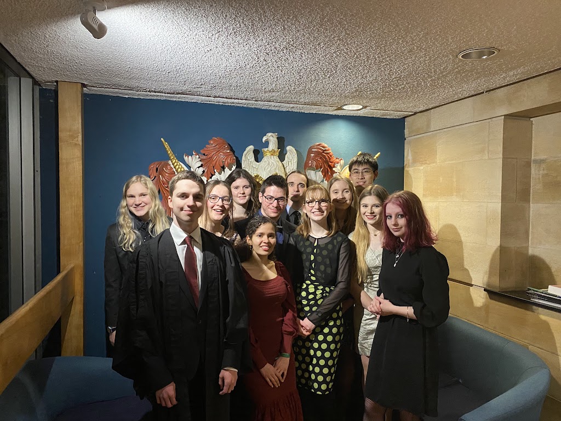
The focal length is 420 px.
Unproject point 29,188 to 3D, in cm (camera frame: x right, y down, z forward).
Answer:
(-173, -15, 287)

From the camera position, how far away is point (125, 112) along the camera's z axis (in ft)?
10.6

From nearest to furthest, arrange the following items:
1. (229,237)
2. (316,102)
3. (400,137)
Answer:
(229,237), (316,102), (400,137)

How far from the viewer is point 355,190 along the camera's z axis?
10.4 ft

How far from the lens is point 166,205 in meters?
3.26

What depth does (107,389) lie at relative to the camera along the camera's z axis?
263 cm

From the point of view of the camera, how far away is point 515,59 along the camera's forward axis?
2340 millimetres

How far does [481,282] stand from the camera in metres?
3.16

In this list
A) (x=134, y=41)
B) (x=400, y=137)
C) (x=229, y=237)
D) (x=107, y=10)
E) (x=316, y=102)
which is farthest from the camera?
(x=400, y=137)

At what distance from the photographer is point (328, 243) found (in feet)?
8.61

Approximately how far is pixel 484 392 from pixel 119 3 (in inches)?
118

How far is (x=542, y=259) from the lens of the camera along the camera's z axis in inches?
120

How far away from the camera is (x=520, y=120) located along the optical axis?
3023 mm

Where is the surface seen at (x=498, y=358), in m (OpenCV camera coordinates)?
(1.34, 0.91, 2.57)

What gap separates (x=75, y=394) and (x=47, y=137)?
5.83 ft

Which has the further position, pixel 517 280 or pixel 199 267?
pixel 517 280

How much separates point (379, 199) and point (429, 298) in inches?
28.5

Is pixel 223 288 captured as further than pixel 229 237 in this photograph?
No

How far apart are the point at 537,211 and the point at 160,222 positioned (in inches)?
107

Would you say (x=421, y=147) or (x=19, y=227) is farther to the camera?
(x=421, y=147)

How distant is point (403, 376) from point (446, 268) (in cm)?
62

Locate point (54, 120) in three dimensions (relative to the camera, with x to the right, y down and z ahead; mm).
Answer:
(-1645, -652, 3027)

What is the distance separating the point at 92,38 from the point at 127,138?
126 cm
